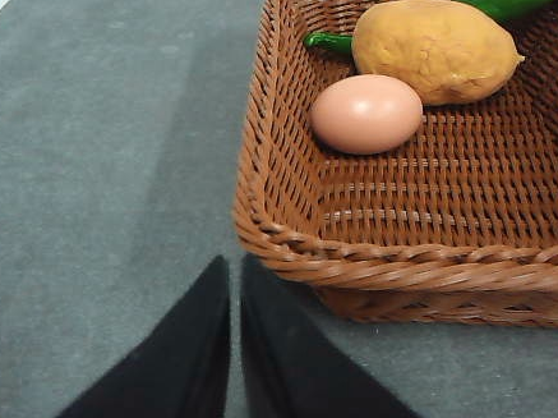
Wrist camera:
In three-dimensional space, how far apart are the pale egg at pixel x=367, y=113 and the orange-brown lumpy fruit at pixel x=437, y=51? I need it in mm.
59
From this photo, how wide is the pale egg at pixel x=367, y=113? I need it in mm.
60
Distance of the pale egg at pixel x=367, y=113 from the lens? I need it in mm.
301
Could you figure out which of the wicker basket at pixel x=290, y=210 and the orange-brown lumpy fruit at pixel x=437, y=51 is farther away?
orange-brown lumpy fruit
